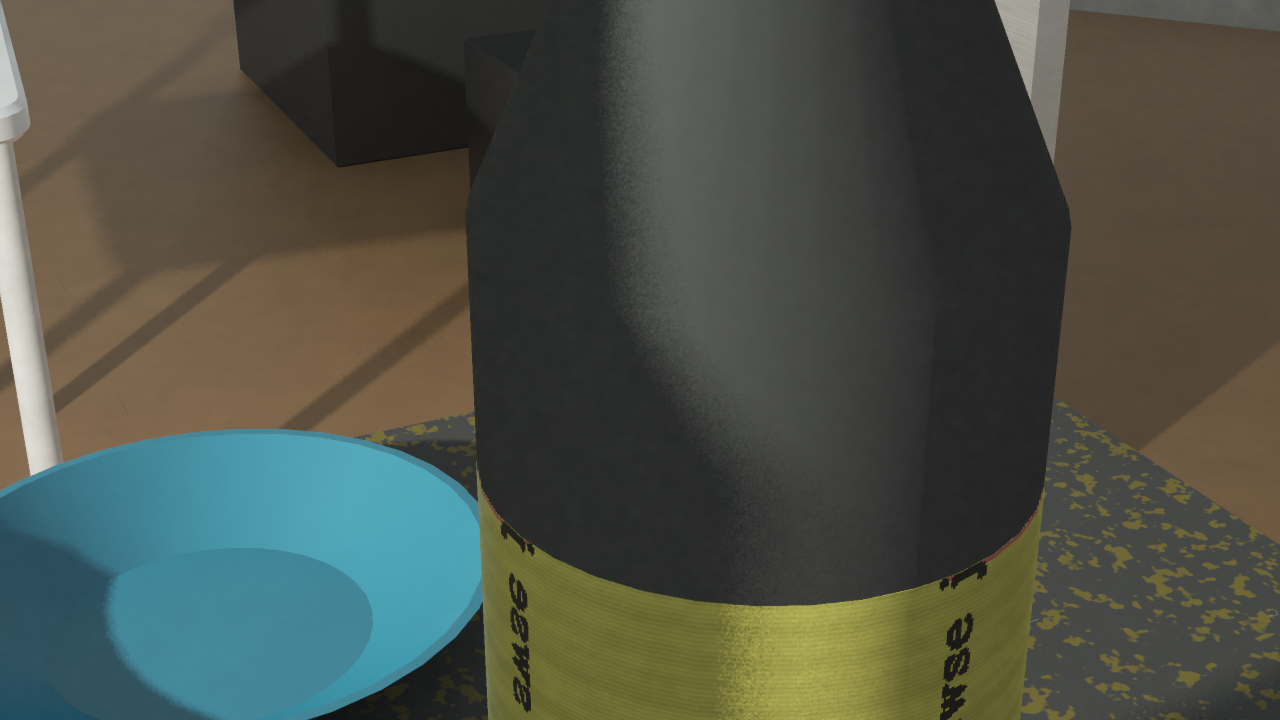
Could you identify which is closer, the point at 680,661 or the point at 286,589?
the point at 680,661

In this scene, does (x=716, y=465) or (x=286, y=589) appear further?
(x=286, y=589)

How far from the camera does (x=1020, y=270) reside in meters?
0.210

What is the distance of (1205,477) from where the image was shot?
1.836 m

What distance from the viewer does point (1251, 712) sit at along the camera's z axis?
1.454ft

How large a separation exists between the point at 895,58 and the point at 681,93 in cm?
2.4

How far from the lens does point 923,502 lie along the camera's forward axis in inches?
8.40

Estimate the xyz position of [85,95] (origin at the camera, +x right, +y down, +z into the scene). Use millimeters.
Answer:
(-898, -428, 2979)

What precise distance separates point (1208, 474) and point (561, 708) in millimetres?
1710

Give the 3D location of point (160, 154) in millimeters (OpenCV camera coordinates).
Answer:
(-709, -304, 2718)

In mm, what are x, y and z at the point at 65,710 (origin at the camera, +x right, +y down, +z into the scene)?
(-136, 83, 435)

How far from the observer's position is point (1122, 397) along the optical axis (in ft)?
6.545

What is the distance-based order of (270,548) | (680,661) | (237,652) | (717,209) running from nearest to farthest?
(717,209)
(680,661)
(237,652)
(270,548)

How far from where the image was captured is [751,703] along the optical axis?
0.724ft

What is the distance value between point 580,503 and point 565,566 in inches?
0.40

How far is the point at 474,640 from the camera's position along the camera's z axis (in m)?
0.472

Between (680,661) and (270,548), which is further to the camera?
(270,548)

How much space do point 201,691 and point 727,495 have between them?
27.1 centimetres

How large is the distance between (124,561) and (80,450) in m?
1.464

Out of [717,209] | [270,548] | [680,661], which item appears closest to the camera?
[717,209]

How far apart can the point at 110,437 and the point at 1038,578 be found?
1567mm

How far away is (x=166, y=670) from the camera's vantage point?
1.487 ft

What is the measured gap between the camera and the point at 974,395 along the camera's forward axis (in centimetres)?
21.1
